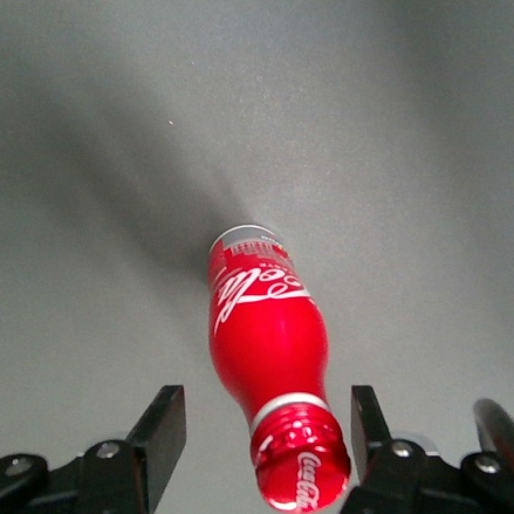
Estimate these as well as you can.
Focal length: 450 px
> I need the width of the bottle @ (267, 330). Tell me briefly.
The breadth of the bottle @ (267, 330) is about 1.7in.
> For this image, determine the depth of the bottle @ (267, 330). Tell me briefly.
The z-distance from the camera to the bottle @ (267, 330) is 6.9in.
